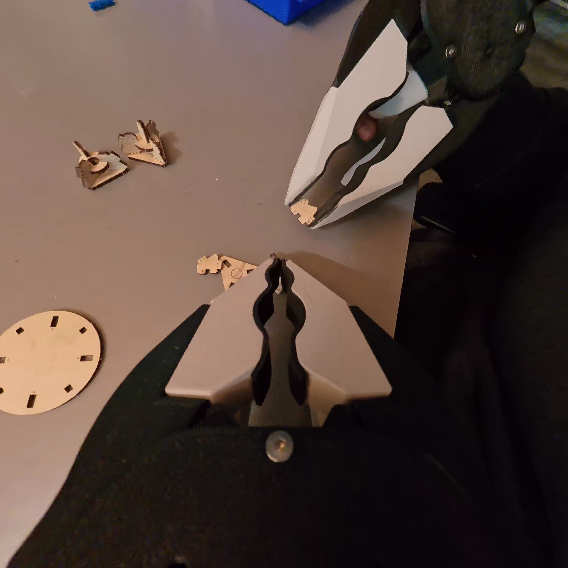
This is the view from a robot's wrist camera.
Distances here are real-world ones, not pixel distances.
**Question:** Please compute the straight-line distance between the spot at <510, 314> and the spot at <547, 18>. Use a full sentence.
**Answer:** The estimated distance from the spot at <547, 18> to the spot at <510, 314> is 162.5 in.

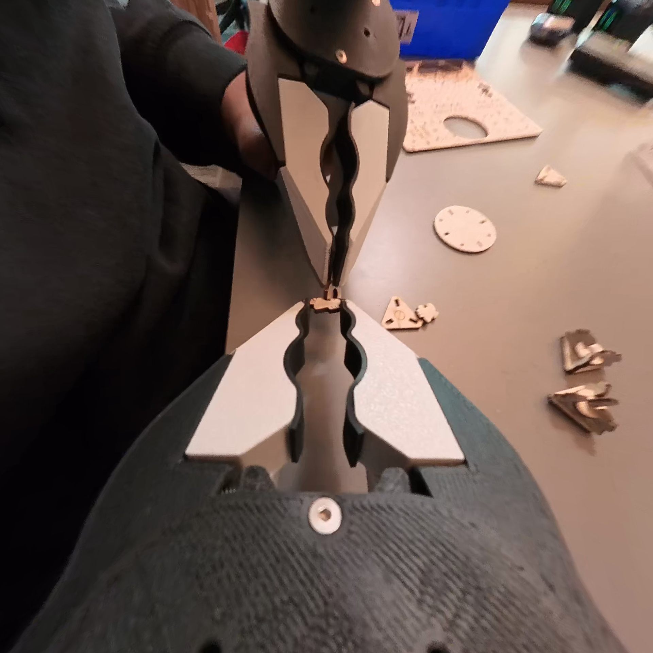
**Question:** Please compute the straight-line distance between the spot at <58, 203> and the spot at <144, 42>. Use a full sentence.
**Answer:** The estimated distance from the spot at <144, 42> to the spot at <58, 203> is 7.5 in.

